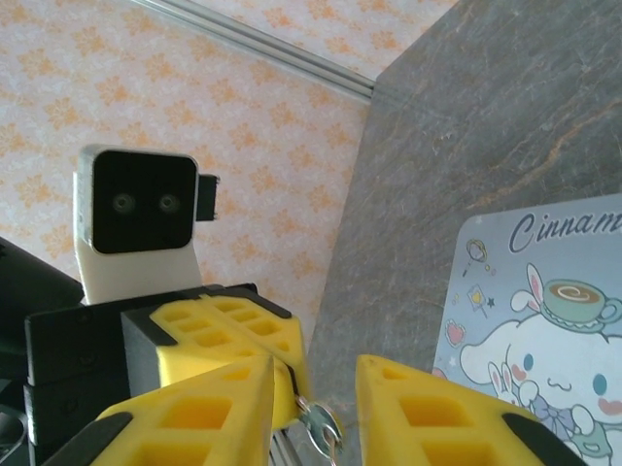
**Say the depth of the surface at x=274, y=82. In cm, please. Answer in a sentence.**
Seen from the camera, the surface at x=274, y=82 lies at a depth of 77.6cm.

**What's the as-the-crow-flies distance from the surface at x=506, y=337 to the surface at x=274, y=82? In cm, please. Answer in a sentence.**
Taking depth into account, the surface at x=506, y=337 and the surface at x=274, y=82 are 70.3cm apart.

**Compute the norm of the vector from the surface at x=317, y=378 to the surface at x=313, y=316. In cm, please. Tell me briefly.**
Straight-line distance, the surface at x=317, y=378 to the surface at x=313, y=316: 16.7cm.

